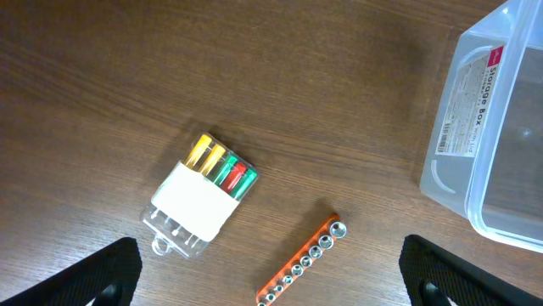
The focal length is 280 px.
- Euclidean distance to the orange socket rail from fingertips: 20.7 cm.
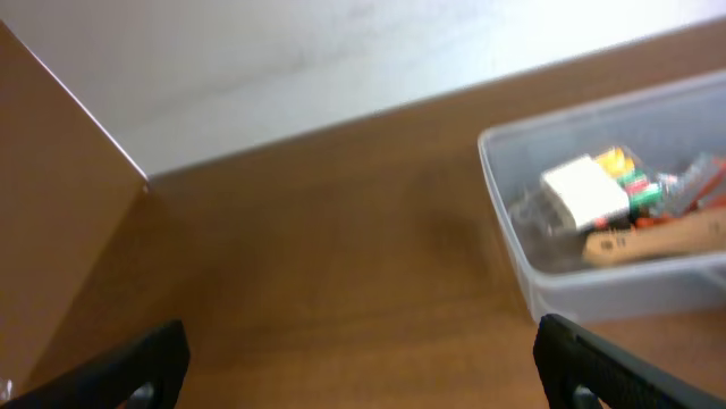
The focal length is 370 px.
- Euclidean distance to the container at (664, 120) from fingertips: 42.7 cm.
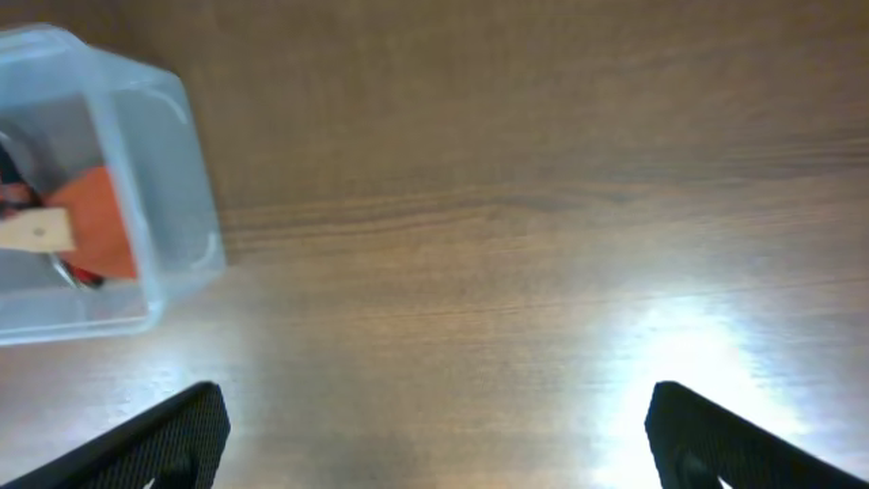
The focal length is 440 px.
- Euclidean distance to the container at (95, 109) from fingertips: 27.6 cm.
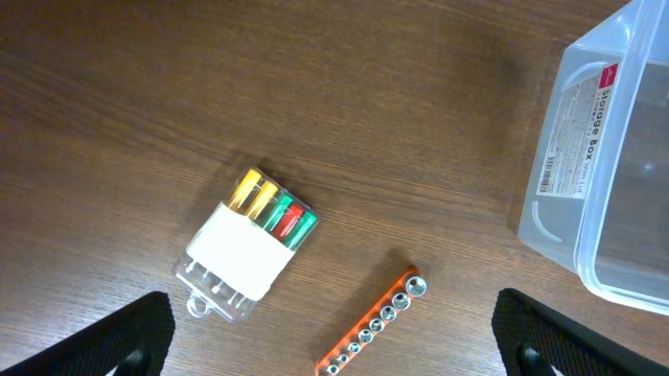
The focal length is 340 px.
- Euclidean distance to the orange socket rail from fingertips: 19.2 cm.
